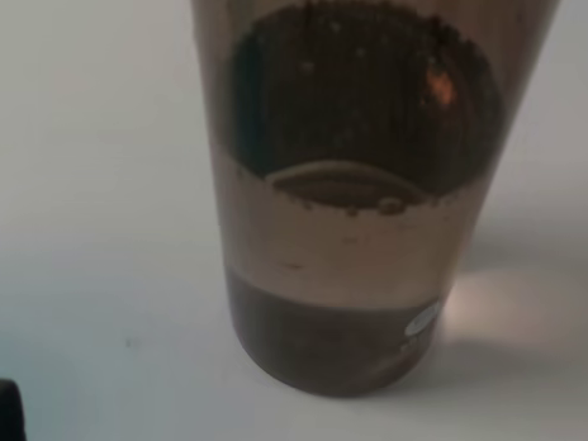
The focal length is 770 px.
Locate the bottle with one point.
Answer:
(352, 155)

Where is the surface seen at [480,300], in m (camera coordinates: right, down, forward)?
(0.061, 0.026, 0.251)

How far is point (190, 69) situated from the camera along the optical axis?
0.313 m

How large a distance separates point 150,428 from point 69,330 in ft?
0.137

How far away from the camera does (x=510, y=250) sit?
0.862ft

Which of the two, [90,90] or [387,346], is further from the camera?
[90,90]

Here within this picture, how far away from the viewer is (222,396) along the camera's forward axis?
231 mm

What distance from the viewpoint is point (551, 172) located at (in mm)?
283

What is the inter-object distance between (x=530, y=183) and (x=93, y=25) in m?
0.189

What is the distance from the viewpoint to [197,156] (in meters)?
0.285

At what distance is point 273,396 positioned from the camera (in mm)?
232

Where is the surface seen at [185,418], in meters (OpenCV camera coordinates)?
(-0.032, 0.058, 0.227)

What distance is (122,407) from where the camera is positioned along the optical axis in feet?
0.751

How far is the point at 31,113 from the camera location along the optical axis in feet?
0.964

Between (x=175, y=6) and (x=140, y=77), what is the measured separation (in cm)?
4.6

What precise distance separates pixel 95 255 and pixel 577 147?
18.0 cm
